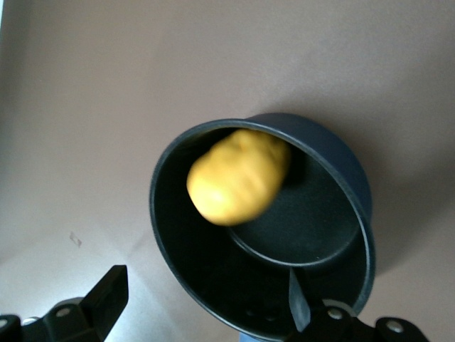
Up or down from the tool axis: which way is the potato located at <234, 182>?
You'd move up.
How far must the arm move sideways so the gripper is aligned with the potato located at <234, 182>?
Approximately 15 millimeters right.
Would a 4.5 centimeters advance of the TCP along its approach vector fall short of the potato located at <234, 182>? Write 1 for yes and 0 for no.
0
